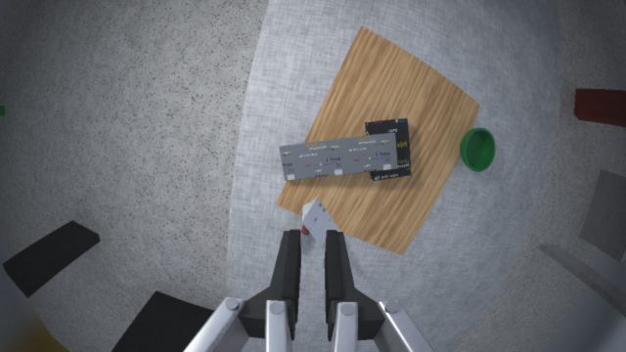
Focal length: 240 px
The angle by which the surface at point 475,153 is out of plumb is 90°.
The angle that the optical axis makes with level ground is 76°.
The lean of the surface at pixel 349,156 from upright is 81°.
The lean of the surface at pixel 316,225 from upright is 24°.
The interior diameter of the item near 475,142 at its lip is 6.9 cm.
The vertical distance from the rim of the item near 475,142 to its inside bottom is 2.3 cm.
